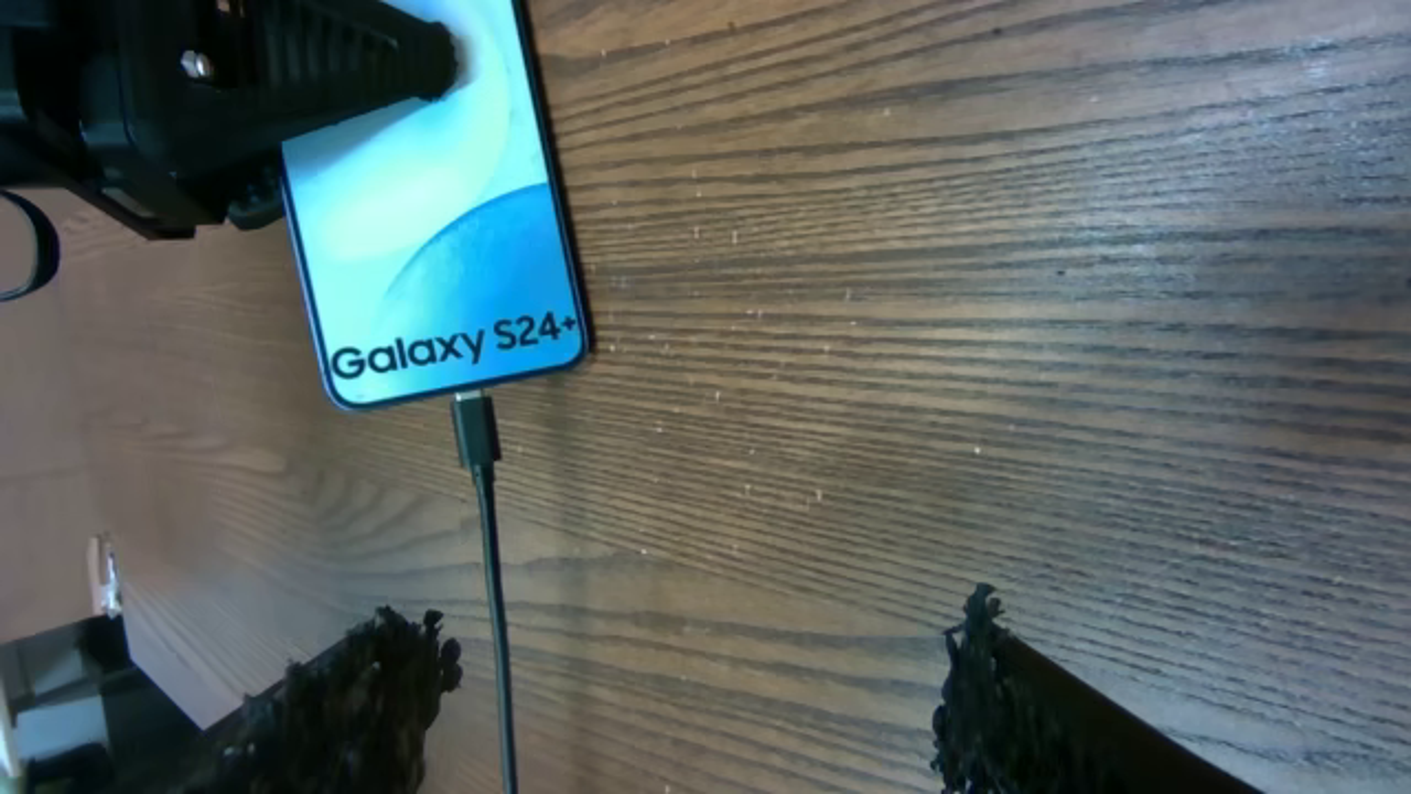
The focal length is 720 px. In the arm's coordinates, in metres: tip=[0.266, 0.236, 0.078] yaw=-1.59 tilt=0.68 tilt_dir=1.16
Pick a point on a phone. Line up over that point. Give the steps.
Phone: pixel (424, 195)
Where the gripper would land: (933, 488)
Offset right in the picture ≈ -0.155 m
Offset up in the picture ≈ 0.071 m
Picture right, in the arm's axes = (cos(yaw), sin(yaw)) = (cos(-1.59), sin(-1.59)) = (-0.019, -1.000)
Picture up, in the arm's axes = (-sin(yaw), cos(yaw)) = (1.000, -0.019)
Move = offset right × picture right + offset up × picture up = -0.155 × (-0.019, -1.000) + 0.071 × (1.000, -0.019) = (0.074, 0.154) m
New position = tip + move = (0.266, 0.236) + (0.074, 0.154) = (0.340, 0.390) m
Distance to move = √(0.074² + 0.154²) = 0.171 m
Lined up before moving (within 0.02 m)? 0.171 ≥ 0.02, so no
